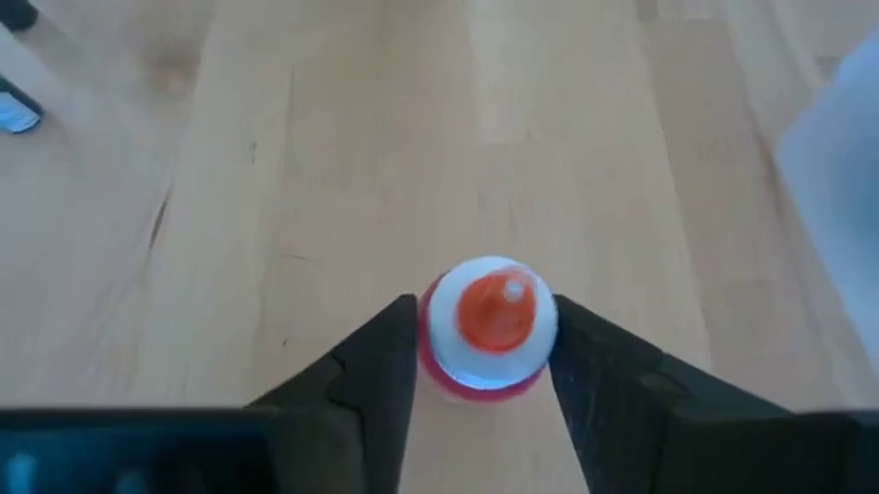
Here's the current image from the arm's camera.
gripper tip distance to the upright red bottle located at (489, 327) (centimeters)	1.8
